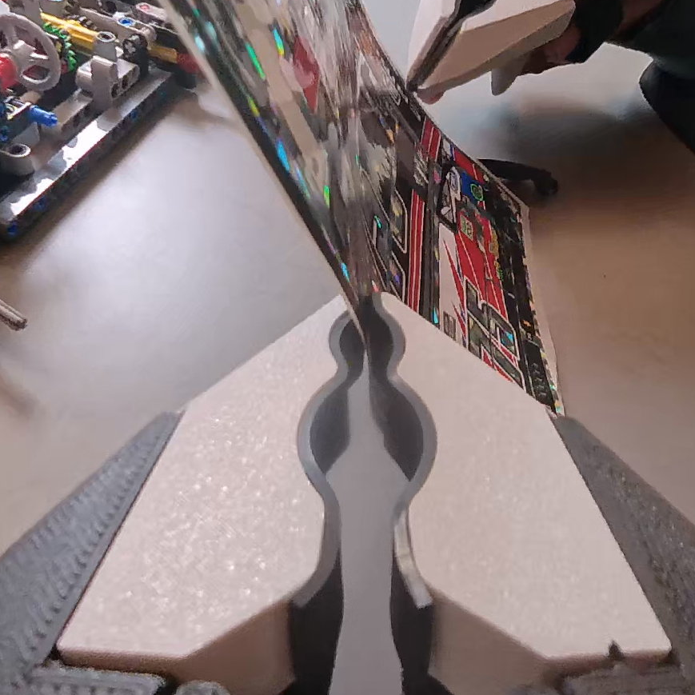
Need to know the nearer one: point (385, 557) or point (661, 521). point (661, 521)
Verify: point (663, 354) has smaller depth from the camera than point (129, 437). True or false? false
what depth is point (128, 325) at 213 millimetres
I'd like the distance from the camera to point (546, 224). 293 millimetres
For this image, is point (535, 394) less than 130 millimetres away from the camera? True or false? false
